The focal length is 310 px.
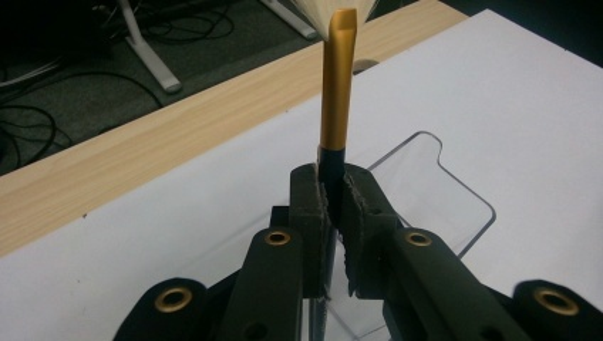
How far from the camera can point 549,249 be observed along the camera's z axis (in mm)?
253

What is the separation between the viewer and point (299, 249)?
6.9cm

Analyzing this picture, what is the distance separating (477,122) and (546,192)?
9.5cm

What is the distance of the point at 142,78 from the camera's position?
129.6 cm

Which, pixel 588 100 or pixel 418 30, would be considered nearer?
pixel 588 100

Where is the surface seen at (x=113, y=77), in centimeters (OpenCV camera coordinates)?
(-79.3, -39.3, 128.8)

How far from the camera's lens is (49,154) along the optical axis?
1057 mm

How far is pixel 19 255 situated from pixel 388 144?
315mm

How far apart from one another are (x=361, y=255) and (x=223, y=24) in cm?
170.5

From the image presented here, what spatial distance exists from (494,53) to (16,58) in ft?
5.662

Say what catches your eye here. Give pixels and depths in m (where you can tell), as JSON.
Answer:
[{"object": "gold-ferruled makeup brush", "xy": [336, 91], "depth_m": 0.087}, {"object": "clear acrylic organizer", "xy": [434, 185]}]

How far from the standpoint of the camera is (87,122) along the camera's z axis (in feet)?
3.775

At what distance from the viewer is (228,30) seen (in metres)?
1.530

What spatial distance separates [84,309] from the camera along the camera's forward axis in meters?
0.205

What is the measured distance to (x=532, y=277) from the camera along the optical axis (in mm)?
239

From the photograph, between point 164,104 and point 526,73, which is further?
point 164,104

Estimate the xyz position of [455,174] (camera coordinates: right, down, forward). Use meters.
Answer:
(0.146, 0.003, 0.291)

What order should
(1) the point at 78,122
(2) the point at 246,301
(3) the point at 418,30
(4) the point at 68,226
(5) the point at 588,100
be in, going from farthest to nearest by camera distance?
(1) the point at 78,122 → (3) the point at 418,30 → (5) the point at 588,100 → (4) the point at 68,226 → (2) the point at 246,301
